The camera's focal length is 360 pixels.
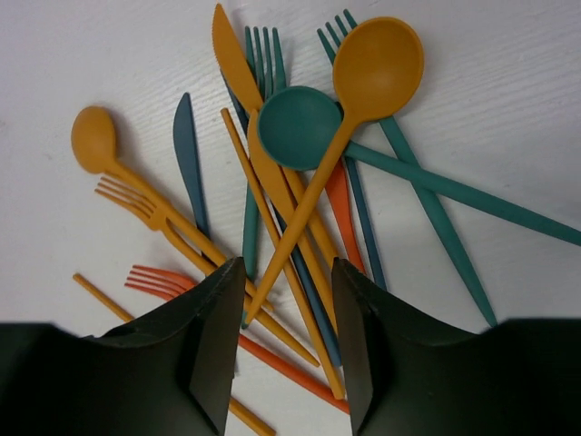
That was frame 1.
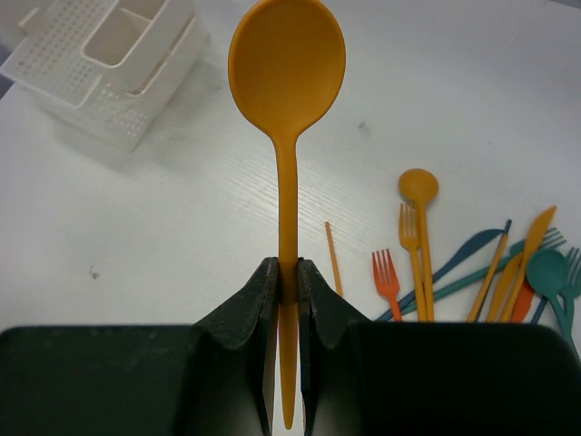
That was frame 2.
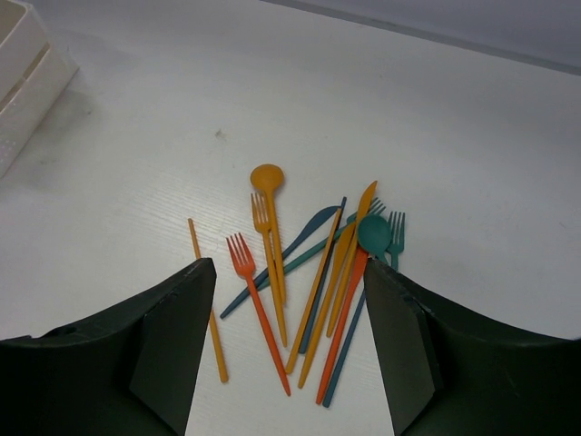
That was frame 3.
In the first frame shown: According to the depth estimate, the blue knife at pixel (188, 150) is 213 millimetres from the camera.
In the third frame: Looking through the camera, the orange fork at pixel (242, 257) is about 407 millimetres away.
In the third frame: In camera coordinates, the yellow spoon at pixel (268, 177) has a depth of 442 millimetres.
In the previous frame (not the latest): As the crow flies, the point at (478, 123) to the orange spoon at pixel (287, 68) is 361 millimetres.
